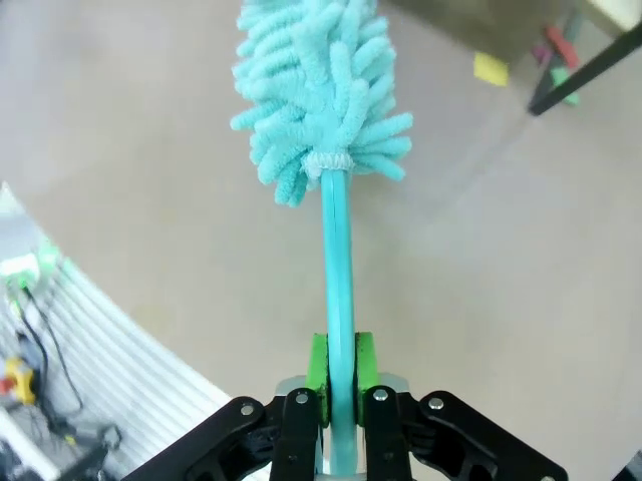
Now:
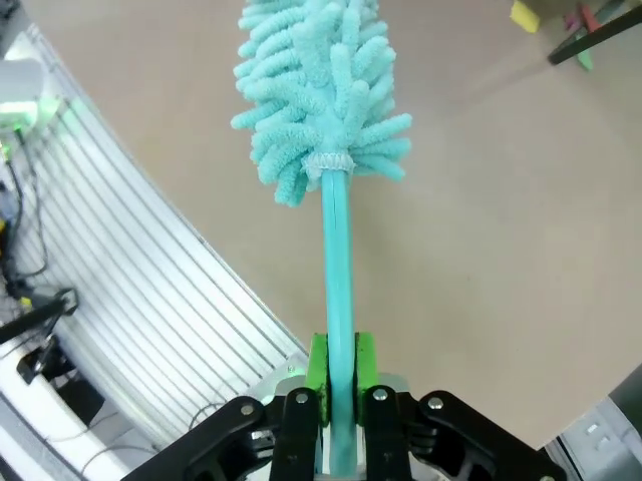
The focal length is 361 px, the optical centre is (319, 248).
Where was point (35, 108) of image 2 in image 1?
[35, 261]
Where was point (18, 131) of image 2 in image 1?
[25, 289]
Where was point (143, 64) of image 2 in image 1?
[116, 225]
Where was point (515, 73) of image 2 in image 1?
[495, 142]
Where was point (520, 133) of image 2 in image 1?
[515, 208]
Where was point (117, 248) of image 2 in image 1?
[146, 386]
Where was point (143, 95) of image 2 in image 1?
[125, 258]
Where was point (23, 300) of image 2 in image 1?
[67, 438]
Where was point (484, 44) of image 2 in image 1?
[454, 120]
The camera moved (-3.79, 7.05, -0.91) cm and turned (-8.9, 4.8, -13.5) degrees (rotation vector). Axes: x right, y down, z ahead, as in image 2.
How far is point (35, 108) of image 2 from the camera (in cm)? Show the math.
Same point in image 1: (35, 261)
Lens distortion: too large to triangulate
Depth ≈ 46.0 cm
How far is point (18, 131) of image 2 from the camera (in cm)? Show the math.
Same point in image 1: (25, 289)
Lens distortion: too large to triangulate
Depth ≈ 45.2 cm
